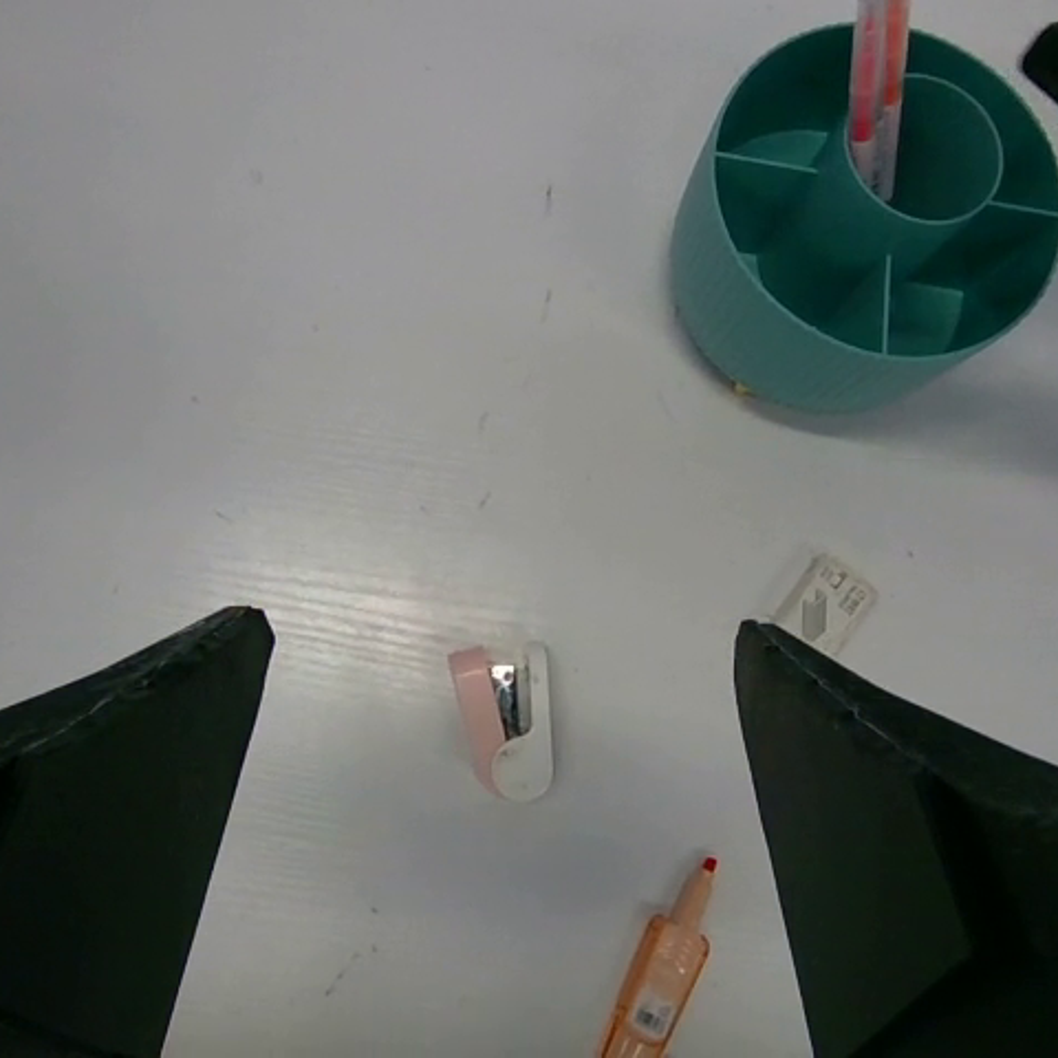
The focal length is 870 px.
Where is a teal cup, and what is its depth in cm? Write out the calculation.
Location: (827, 296)
Edges: (786, 404), (954, 49)
Apparent span = √((954 - 786)² + (404 - 49)²) = 393 px
Real span ≈ 16.2 cm
Depth = focal length × real span / apparent span = 870 × 16.2 / 393 = 35.9 cm
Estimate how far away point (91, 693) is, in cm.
10.2
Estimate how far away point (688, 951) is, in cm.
36.5
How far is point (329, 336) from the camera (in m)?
0.41
